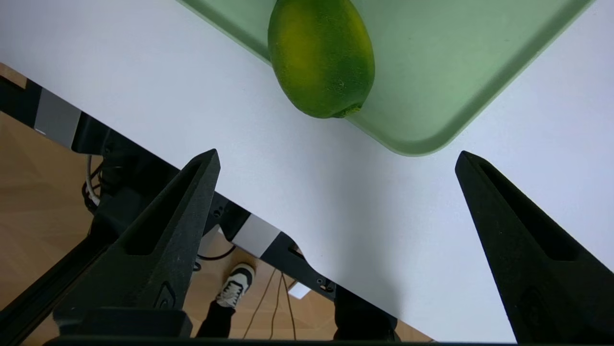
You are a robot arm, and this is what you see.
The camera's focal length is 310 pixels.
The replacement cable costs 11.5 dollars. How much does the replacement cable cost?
The replacement cable costs 11.5 dollars.
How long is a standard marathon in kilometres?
A standard marathon is about 42.2 kilometres long.
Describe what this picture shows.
A gripper with two dark fingers is above a white table, where a green and yellow fruit rests at the edge of a pale green tray, with a wooden floor and someone's shoe visible below.
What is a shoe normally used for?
Protecting the foot while walking
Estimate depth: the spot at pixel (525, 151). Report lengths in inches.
9.9 in
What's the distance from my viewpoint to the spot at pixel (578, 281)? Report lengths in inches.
2.6 in
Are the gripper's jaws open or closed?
Open
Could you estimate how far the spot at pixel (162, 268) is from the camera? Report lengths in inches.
2.9 in
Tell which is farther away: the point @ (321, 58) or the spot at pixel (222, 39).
The spot at pixel (222, 39)
